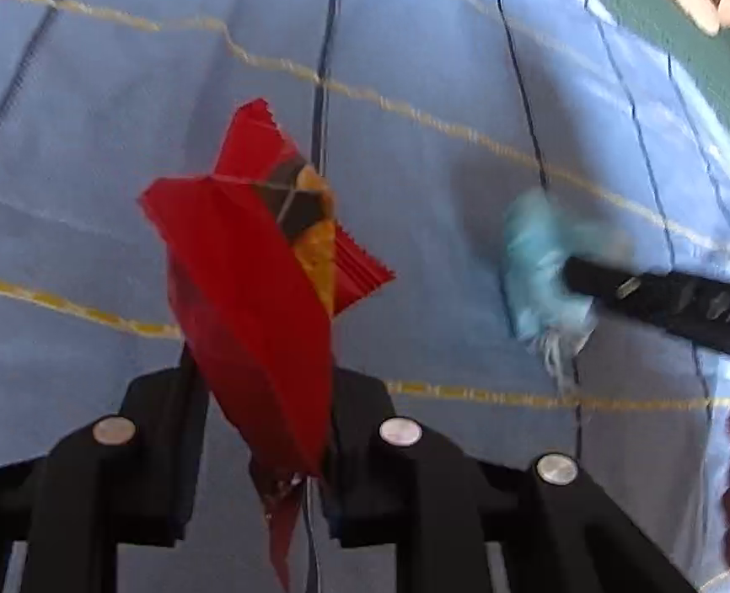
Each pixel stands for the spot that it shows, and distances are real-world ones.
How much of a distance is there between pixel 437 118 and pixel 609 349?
0.184 m

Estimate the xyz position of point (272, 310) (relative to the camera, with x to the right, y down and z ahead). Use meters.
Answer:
(-0.014, 0.002, 0.076)

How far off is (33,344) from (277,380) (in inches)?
5.31

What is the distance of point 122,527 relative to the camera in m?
0.065

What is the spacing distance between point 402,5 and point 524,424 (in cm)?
28.7

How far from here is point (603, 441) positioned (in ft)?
0.931

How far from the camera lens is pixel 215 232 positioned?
0.242 ft

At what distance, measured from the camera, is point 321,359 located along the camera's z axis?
8.0cm

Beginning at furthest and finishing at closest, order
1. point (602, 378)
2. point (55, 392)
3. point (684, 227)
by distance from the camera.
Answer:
1. point (684, 227)
2. point (602, 378)
3. point (55, 392)

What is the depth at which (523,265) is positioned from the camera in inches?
10.52

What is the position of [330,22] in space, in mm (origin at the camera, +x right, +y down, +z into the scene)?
(-16, -168, 287)

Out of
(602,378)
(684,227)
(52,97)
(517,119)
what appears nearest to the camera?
(52,97)

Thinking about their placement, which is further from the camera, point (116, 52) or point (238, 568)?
point (116, 52)

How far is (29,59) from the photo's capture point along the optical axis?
189 mm

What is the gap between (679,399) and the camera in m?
0.336

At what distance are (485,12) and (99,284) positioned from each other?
374 mm

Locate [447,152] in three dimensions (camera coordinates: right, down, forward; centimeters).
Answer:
(5.0, -8.2, 29.5)

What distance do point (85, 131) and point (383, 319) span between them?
0.521 ft

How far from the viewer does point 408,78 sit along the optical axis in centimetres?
30.2

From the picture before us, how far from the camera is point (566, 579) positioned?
0.057 m

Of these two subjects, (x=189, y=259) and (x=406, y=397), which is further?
(x=406, y=397)

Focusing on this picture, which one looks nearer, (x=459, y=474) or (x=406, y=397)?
(x=459, y=474)

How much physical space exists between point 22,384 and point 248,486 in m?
0.092
